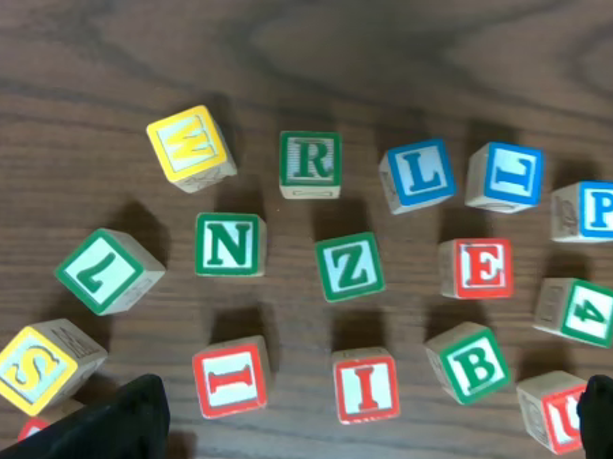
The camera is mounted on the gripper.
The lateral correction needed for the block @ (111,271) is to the left.
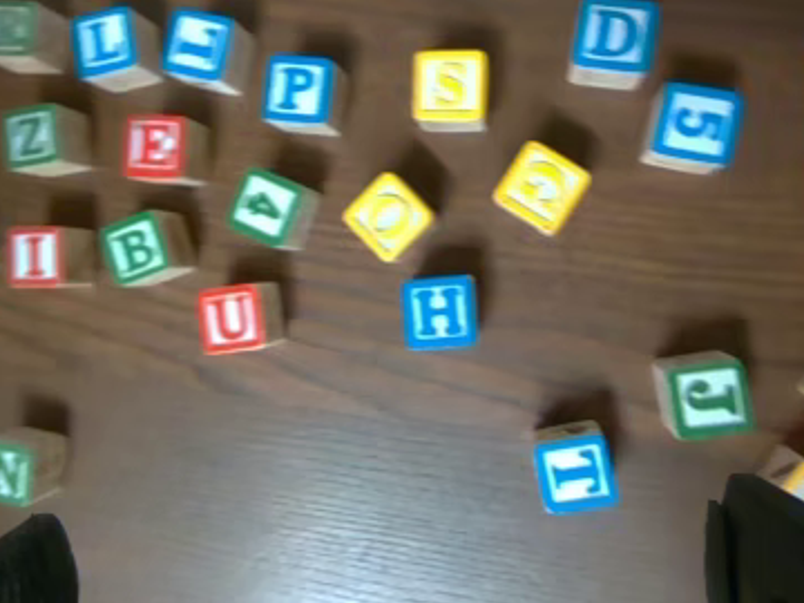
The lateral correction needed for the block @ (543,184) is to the right.
